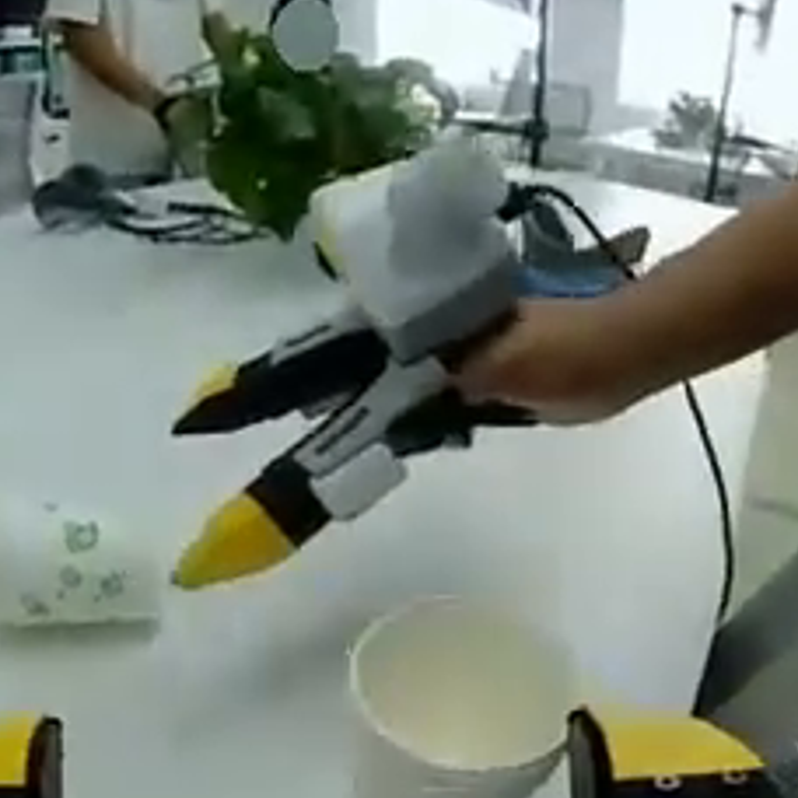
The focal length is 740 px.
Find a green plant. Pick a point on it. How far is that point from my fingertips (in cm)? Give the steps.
Where the fingertips would meet: at (295, 656), depth ≈ 12.4 cm
Green plant: at (274, 131), depth ≈ 81.9 cm
Forward = object depth - fingertip depth = 81.9 - 12.4 = 69.5 cm
Right of the fingertips ≈ -3.8 cm
Down from the fingertips ≈ -32.5 cm
Straight-line distance = √(forward² + right² + down²) = √(69.5² + (-3.8)² + (-32.5)²) = 76.8 cm
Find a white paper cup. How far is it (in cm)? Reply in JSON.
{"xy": [460, 691], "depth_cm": 23.6}
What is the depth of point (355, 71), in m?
0.87
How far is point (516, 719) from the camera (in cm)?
22.0
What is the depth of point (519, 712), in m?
0.22
